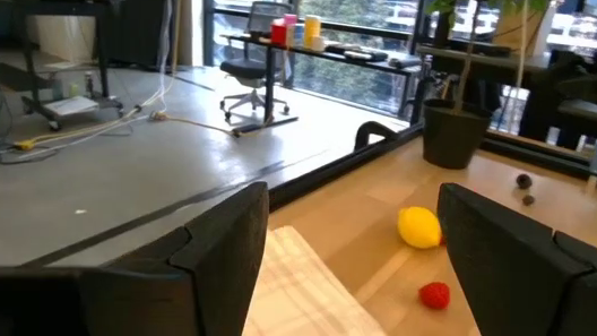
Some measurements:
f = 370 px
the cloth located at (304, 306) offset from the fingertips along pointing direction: 5.3 inches
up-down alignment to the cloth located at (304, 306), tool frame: down by 6.9 inches
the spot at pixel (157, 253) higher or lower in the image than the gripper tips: lower
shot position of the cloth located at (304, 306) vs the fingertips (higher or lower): lower
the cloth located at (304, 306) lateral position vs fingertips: left by 0.7 inches
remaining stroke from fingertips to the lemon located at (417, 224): 9.9 inches
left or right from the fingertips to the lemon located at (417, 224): right
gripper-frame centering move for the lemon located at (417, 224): right by 4.1 inches / down by 6.9 inches
